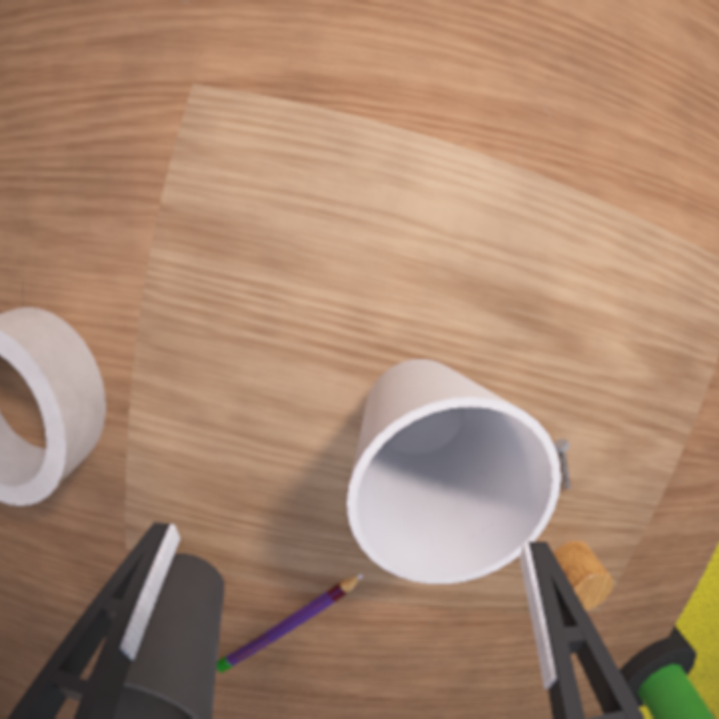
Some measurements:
(1) What left-right shift would put the TCP in line with the cup at (448, 476)?
a) 3.7 cm right
b) 3.7 cm left
Solution: a)
(2) To aim straight at the pencil, how far up or down in the gripper's own frame should the gripper travel?
a) 19.9 cm down
b) 19.9 cm up
Solution: a)
(3) the depth at the bolt?
a) 50.4 cm
b) 26.9 cm
Solution: b)
(4) How much lateral travel brings the tool tip in line with the bolt?
a) 11.0 cm left
b) 11.0 cm right
Solution: b)
(5) Along the approach direction, how far is the cylinder past the fingertips?
a) 2.9 cm
b) 16.9 cm
c) 9.4 cm
d) 5.2 cm
Solution: c)
